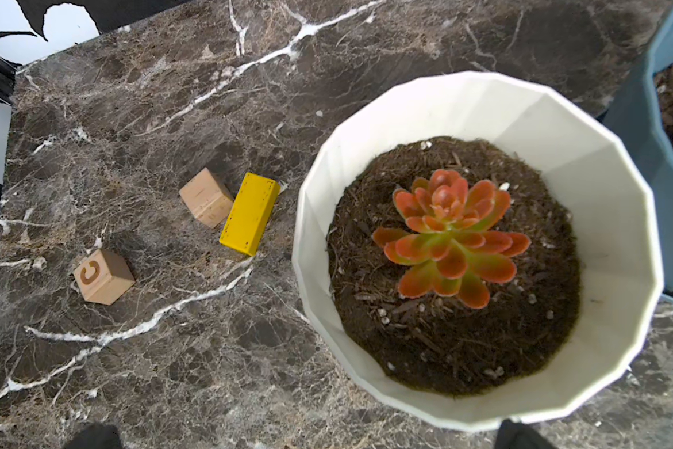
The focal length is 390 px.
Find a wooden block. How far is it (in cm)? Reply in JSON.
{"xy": [103, 275], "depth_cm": 31.0}
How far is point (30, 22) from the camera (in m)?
0.437
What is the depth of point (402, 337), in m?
0.191
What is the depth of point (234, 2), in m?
0.396
